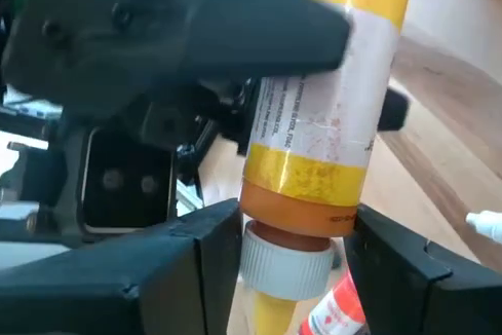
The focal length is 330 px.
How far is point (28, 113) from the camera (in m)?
0.48
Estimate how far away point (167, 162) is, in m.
0.16
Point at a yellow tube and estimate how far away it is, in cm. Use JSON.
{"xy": [273, 308], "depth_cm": 9.5}
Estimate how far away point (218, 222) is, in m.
0.08
